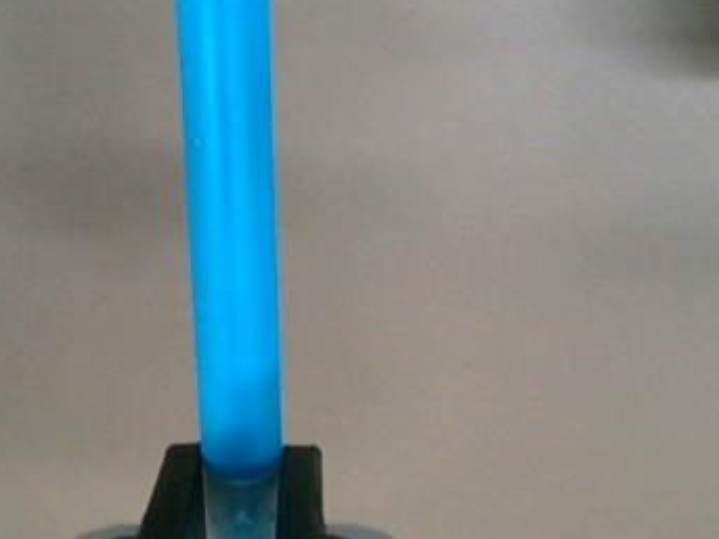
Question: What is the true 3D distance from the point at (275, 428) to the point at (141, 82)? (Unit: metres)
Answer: The actual distance between the point at (275, 428) and the point at (141, 82) is close to 0.198 metres.

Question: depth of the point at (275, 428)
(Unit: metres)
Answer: From where the picture was taken, the point at (275, 428) is about 0.148 metres away.

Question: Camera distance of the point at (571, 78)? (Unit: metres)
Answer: The point at (571, 78) is at a depth of 0.306 metres.

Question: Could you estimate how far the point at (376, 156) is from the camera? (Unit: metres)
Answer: The distance between the lens and the point at (376, 156) is 0.320 metres.

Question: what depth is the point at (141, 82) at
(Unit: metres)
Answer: The point at (141, 82) lies at roughly 0.304 metres from the camera.

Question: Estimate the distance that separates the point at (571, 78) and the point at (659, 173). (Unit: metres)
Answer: The distance of the point at (571, 78) from the point at (659, 173) is about 0.054 metres.

